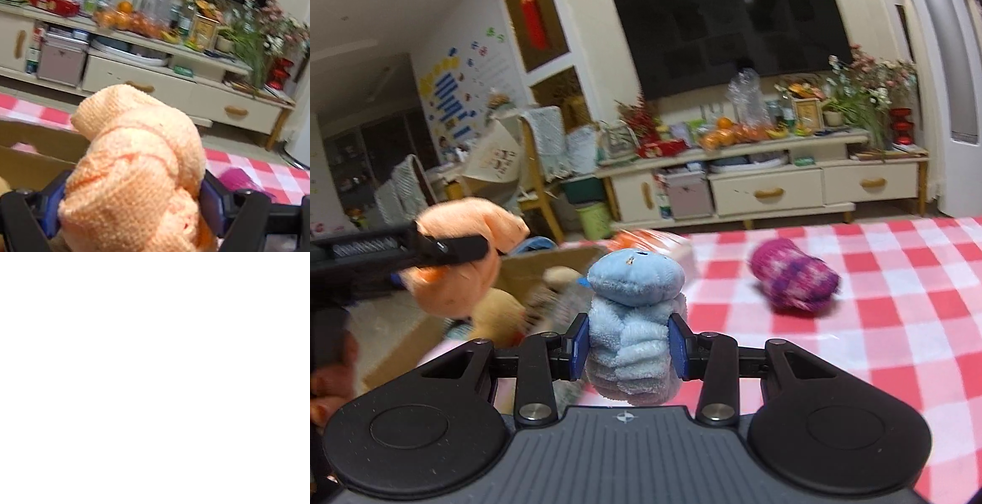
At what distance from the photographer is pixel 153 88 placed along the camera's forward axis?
148.5 centimetres

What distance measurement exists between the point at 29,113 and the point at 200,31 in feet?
3.851

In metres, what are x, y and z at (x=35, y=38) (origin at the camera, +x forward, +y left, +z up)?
(1.340, 0.550, 0.402)

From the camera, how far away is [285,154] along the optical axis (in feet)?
5.614

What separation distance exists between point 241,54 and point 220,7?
0.294 m

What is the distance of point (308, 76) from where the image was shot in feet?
5.122

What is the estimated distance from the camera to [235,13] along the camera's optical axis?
1612 mm

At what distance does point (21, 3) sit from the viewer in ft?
4.241

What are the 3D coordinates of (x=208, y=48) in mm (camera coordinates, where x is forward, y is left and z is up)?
(1523, -269, 385)

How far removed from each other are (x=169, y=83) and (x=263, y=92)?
52.6 cm

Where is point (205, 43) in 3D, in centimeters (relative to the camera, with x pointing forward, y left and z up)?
(150.9, -25.5, 40.5)

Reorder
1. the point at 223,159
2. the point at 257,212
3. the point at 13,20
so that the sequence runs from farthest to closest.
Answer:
the point at 13,20
the point at 223,159
the point at 257,212

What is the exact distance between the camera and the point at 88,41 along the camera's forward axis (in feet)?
4.525

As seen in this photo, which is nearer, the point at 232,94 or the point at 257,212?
the point at 257,212

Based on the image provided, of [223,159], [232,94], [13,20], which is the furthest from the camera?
[232,94]

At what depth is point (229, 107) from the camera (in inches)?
61.91

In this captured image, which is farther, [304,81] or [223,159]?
[304,81]

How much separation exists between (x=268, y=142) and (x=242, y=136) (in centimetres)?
15.8

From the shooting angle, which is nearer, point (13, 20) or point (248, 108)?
point (13, 20)

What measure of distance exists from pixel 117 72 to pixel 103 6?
0.317 metres

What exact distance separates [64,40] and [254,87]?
0.972 metres

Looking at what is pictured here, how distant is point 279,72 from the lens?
1.728 metres

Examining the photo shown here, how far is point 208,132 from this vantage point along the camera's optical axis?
5.476 ft
